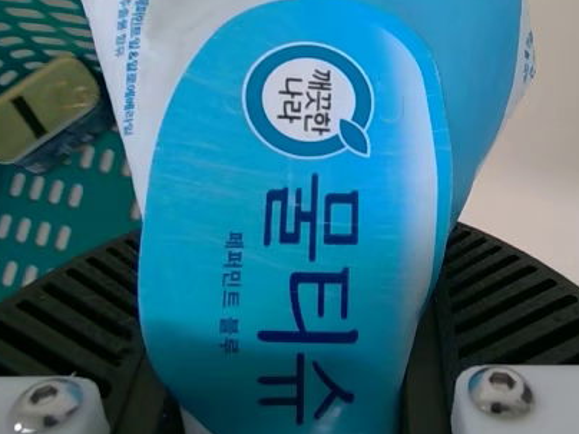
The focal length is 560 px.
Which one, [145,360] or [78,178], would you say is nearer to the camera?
[145,360]

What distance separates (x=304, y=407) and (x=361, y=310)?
1.8 cm

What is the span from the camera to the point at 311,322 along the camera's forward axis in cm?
8.5

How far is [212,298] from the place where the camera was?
0.085 m

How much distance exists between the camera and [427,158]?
0.271 feet

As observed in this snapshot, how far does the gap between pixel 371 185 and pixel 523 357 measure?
0.111 feet

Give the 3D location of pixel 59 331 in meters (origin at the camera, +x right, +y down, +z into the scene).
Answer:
(-0.036, 0.018, 0.094)

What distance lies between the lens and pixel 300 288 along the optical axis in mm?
84

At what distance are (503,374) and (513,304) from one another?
25 mm

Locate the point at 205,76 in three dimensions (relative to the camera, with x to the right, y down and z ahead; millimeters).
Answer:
(-12, -21, 83)

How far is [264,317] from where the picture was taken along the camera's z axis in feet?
0.278

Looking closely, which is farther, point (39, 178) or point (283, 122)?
point (39, 178)

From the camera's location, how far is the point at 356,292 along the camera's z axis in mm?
84

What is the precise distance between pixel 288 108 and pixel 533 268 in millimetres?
53

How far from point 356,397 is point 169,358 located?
0.029m

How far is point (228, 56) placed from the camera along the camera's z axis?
83 mm

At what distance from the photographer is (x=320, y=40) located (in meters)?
0.081

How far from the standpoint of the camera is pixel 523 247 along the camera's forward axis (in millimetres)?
324

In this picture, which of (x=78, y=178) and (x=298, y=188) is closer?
(x=298, y=188)

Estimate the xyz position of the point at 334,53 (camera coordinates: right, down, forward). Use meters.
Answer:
(0.007, -0.024, 0.081)
